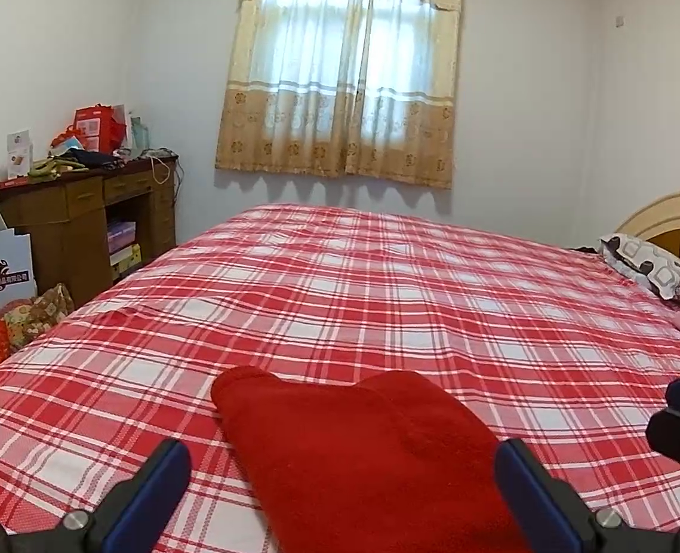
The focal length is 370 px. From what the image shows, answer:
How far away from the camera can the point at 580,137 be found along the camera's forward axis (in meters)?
2.013

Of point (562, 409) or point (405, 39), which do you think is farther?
point (405, 39)

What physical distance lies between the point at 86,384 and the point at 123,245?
6.060 ft

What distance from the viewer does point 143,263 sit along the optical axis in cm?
218.2

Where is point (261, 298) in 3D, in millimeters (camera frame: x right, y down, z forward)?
(-129, 35, 589)

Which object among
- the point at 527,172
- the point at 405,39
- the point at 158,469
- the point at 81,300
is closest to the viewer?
the point at 158,469

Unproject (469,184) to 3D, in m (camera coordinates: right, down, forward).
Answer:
(0.835, -0.620, 2.237)

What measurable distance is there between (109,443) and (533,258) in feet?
4.226

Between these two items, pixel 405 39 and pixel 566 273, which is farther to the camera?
pixel 405 39

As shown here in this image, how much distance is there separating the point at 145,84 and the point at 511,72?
2.502 m

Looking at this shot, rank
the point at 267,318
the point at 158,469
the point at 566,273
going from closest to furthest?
1. the point at 158,469
2. the point at 267,318
3. the point at 566,273

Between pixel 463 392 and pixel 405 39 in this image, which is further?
pixel 405 39

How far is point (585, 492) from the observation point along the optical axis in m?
0.250

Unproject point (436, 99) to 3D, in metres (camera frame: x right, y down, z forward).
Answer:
(0.591, -1.129, 2.047)

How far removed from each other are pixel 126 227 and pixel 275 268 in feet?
5.397

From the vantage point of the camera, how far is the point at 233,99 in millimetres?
2126

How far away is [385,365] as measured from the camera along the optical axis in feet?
1.495

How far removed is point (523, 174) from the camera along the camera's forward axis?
85.29 inches

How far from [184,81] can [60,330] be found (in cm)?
233.9

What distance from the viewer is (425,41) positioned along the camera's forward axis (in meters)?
1.927

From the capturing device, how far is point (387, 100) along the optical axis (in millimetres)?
2084

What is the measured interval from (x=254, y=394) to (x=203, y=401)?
0.086m

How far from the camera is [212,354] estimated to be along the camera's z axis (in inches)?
16.75
